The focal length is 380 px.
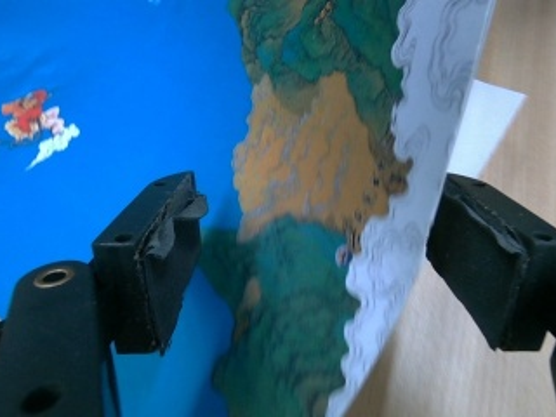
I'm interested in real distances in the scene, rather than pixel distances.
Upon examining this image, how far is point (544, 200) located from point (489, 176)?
0.073 ft

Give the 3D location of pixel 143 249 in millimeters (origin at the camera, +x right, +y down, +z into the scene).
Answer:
(-23, 7, 65)

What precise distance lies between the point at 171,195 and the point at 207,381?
64 millimetres

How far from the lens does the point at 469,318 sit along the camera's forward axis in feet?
0.402

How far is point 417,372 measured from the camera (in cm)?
11.5

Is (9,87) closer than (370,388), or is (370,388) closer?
(370,388)

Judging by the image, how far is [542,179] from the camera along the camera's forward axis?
14.9 cm

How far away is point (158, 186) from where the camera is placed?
84 millimetres

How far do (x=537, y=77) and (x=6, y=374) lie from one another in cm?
22.2

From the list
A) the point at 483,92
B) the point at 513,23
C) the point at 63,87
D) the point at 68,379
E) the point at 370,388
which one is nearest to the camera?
the point at 68,379

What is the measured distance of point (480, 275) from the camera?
2.70 inches

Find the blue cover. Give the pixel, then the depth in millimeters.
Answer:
(96, 96), 138 millimeters

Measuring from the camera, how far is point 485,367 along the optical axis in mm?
115

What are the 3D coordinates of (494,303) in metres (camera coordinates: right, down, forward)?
(0.038, 0.017, 0.065)

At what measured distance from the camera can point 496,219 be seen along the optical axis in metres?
0.066

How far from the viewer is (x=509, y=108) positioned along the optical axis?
6.59 inches

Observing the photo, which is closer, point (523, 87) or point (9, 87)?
point (9, 87)
